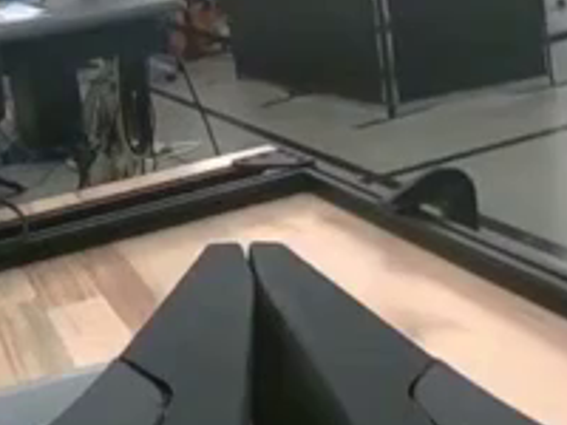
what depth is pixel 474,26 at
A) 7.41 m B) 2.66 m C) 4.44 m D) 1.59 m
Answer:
C) 4.44 m
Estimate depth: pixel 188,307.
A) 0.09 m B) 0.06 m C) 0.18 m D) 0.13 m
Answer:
A) 0.09 m
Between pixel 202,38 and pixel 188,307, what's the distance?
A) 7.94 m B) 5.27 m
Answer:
B) 5.27 m
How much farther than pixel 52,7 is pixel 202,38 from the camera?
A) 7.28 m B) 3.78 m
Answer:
B) 3.78 m
